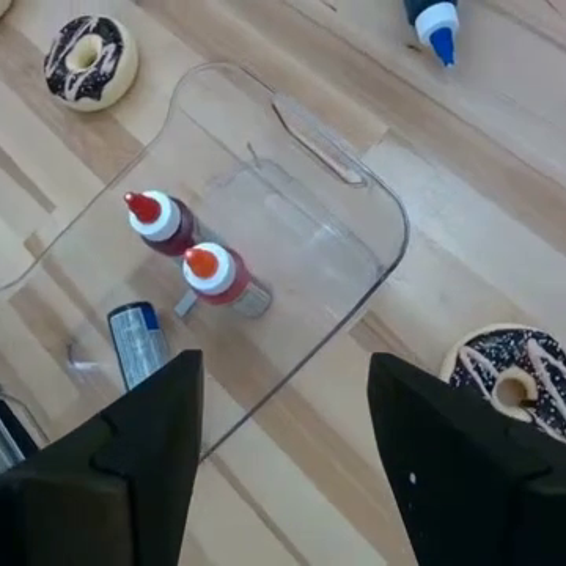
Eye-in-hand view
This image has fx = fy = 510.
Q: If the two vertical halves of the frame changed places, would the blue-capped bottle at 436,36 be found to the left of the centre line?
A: Yes
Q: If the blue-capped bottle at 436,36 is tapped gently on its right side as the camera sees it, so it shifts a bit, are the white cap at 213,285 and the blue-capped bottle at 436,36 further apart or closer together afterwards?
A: Closer together
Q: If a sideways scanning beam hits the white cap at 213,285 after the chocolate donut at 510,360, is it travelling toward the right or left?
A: Left
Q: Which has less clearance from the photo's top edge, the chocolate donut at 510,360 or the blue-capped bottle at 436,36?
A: The blue-capped bottle
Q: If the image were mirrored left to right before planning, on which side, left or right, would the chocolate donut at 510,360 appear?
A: Left
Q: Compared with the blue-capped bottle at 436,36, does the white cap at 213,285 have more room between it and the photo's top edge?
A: Yes
